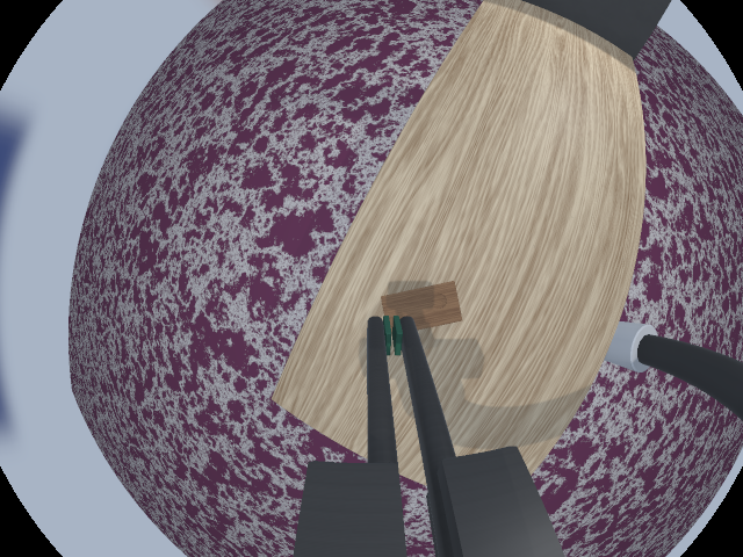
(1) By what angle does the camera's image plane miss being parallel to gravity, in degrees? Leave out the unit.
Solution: 77
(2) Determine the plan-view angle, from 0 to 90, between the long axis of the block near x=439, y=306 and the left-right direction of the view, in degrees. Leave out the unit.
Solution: 11
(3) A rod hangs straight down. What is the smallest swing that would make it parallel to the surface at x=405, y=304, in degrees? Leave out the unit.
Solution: 90
